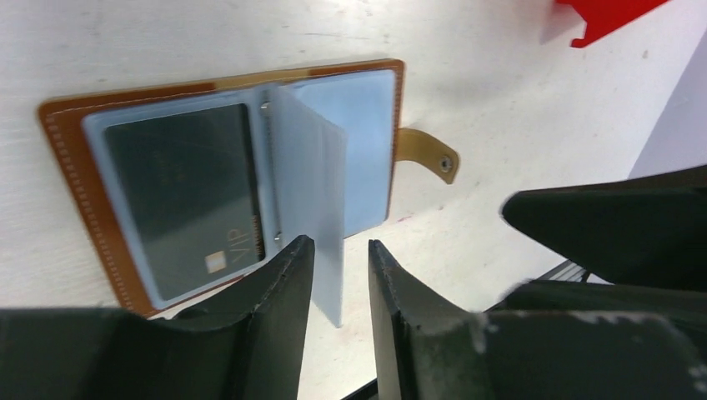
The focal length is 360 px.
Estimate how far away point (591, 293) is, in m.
0.10
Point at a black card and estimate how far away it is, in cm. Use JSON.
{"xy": [183, 153], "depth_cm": 14.3}
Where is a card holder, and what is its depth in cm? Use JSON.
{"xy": [222, 166], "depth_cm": 15.5}
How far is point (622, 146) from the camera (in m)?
0.49
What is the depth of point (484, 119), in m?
0.27
